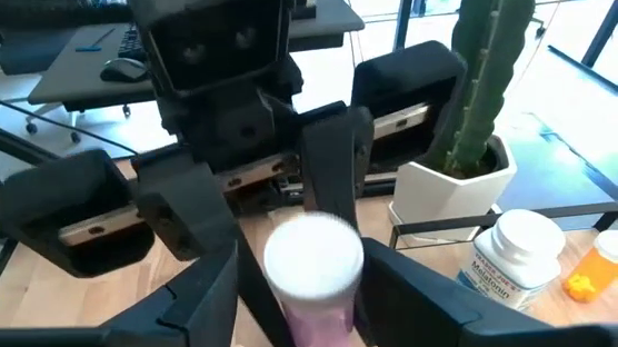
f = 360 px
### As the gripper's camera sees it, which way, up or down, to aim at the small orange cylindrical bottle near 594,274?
Pointing the TCP at the small orange cylindrical bottle near 594,274 means moving it in the image down.

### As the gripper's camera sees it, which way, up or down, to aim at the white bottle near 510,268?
Pointing the TCP at the white bottle near 510,268 means moving it in the image down.

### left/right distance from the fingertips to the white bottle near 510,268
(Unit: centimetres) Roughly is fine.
The left/right gap between the gripper fingers and the white bottle near 510,268 measures 15 centimeters to the right.

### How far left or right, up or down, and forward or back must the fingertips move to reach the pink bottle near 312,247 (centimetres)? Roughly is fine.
In gripper coordinates, the offset from the fingertips to the pink bottle near 312,247 is 0 centimeters to the right, 1 centimeter up and 1 centimeter back.

